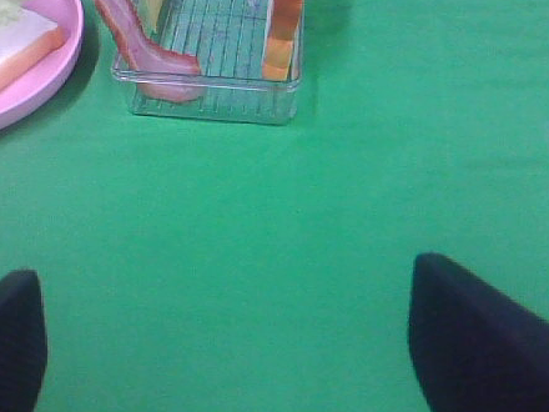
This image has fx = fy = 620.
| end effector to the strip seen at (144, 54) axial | 0.35 m |
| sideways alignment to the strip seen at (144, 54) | 0.05 m left |
